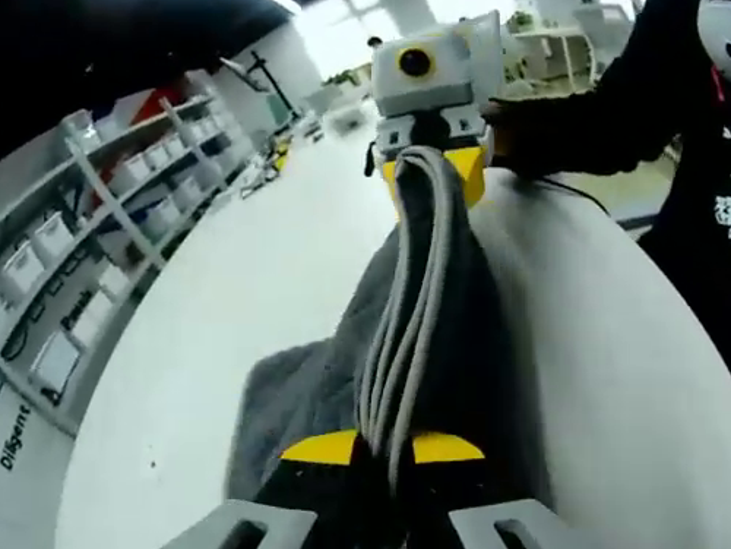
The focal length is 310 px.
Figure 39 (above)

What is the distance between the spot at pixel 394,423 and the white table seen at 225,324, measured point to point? Around 0.41 m.
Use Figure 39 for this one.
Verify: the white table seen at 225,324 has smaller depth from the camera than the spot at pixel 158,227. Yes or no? Yes.
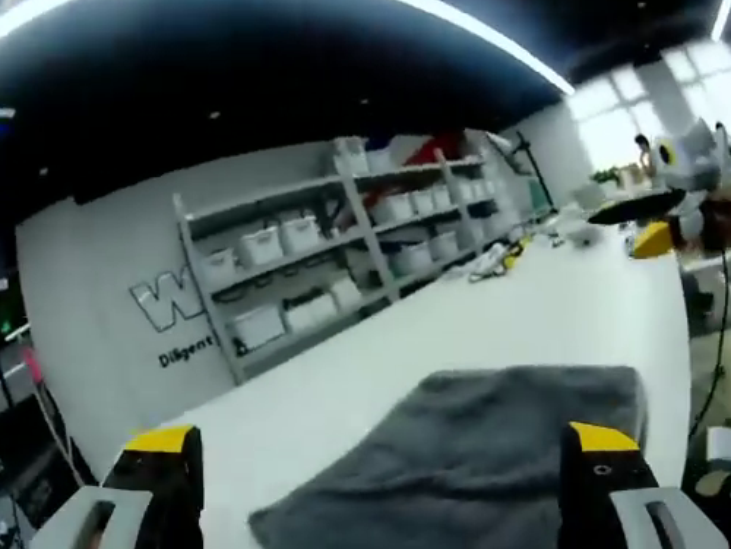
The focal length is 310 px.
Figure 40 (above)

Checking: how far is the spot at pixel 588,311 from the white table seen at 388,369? Around 0.42 m.
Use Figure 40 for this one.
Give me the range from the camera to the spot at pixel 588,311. Around 0.45 m.
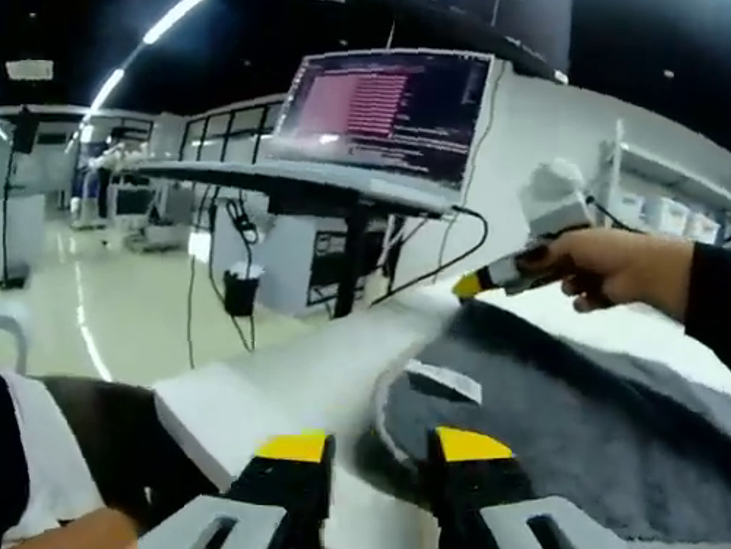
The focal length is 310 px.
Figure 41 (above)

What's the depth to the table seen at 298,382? Around 0.17 m.
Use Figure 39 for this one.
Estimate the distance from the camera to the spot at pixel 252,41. Around 4.28 m.
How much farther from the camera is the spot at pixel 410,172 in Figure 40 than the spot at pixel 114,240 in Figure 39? 0.99 m.
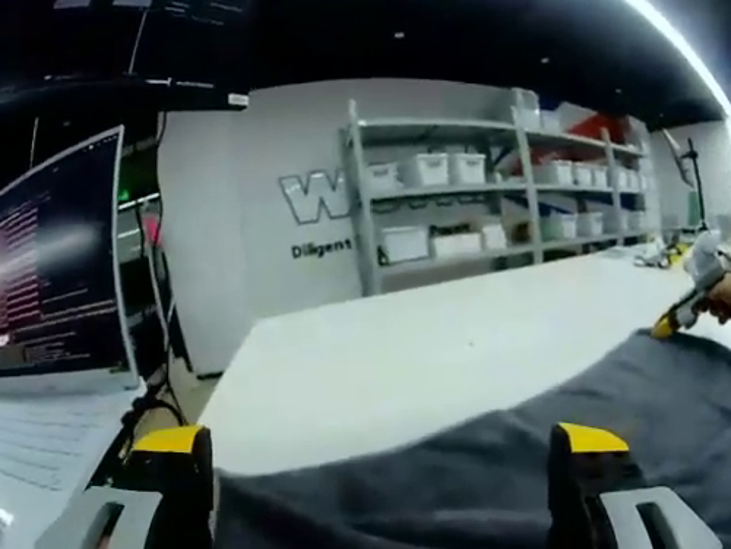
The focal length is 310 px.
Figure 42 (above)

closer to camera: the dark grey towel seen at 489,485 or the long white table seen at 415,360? The dark grey towel.
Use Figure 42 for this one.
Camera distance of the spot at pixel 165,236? Around 2.18 m.
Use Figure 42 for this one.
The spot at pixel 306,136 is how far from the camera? Around 2.59 m.
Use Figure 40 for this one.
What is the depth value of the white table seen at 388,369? Around 0.63 m.
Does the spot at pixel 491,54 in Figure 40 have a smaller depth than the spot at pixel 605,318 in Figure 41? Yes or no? No.
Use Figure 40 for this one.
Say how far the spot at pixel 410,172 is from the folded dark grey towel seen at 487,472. Around 3.43 m.
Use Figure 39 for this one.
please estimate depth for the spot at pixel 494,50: Around 0.74 m.
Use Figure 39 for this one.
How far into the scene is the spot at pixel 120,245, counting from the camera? Around 2.43 m.
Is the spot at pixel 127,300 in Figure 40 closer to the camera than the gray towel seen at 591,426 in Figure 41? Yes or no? No.
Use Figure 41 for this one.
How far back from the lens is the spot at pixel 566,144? Around 2.20 m.
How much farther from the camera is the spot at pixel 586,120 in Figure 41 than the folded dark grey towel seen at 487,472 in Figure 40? 1.84 m.
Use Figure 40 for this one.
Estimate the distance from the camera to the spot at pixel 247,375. Around 2.47 m.
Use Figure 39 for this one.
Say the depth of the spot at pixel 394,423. Around 0.11 m.
